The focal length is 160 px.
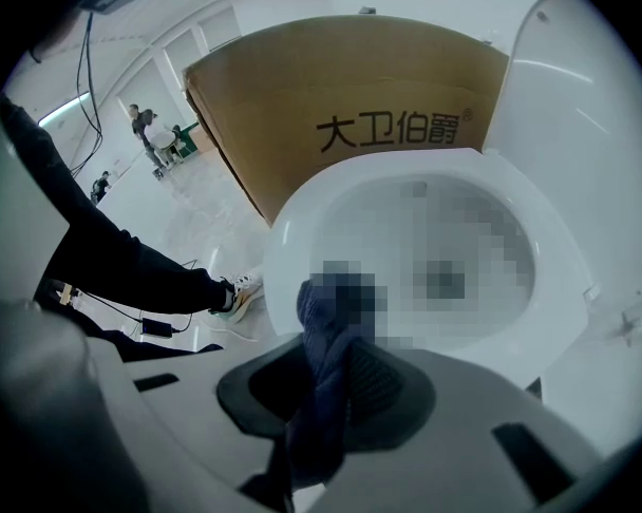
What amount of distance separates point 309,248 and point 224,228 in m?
0.882

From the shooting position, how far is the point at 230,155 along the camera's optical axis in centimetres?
31.2

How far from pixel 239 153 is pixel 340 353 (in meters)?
0.422

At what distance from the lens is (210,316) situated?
0.592m

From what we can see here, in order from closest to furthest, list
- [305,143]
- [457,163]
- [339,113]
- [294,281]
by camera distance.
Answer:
[294,281] < [457,163] < [339,113] < [305,143]

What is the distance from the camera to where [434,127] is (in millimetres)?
259

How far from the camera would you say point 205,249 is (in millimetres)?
816

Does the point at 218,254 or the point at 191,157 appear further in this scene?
the point at 191,157

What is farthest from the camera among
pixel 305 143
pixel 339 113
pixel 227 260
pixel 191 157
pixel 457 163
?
pixel 191 157

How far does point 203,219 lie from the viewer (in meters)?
0.975

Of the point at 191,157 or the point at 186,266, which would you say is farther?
the point at 191,157

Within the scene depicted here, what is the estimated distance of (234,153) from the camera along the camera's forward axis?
0.310 meters

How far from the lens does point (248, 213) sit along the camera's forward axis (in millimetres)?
855

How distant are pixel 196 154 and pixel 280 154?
291.4cm

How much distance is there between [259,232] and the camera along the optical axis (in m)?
0.760

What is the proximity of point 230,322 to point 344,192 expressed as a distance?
0.600m

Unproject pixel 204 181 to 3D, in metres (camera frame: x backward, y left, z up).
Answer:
(-1.304, 1.156, 0.738)

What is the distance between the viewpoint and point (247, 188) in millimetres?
398

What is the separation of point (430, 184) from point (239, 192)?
1.115 metres

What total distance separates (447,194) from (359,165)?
17.6 centimetres

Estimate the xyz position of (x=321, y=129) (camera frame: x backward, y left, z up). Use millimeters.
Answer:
(-284, 1, 267)

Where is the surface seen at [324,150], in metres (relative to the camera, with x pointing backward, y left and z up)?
(-0.325, -0.007, 0.241)

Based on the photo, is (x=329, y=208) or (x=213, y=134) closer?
(x=329, y=208)
